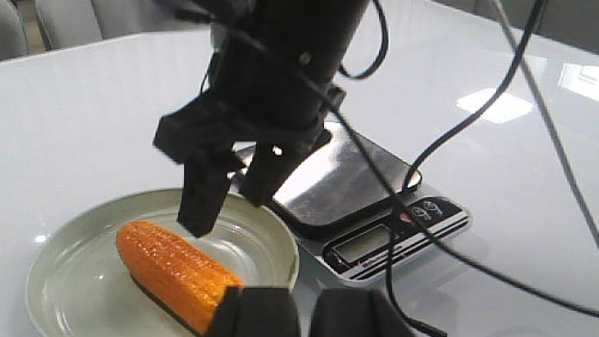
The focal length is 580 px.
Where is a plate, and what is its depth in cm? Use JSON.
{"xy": [87, 308], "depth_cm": 42.5}
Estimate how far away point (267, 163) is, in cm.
38.7
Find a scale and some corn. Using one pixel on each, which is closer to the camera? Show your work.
Scale: pixel (335, 207), depth ≈ 48.7 cm
Corn: pixel (187, 281), depth ≈ 40.1 cm
Comparison: 40.1 < 48.7
Closer: corn
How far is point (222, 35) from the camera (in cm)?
33.0
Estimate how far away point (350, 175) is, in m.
0.528
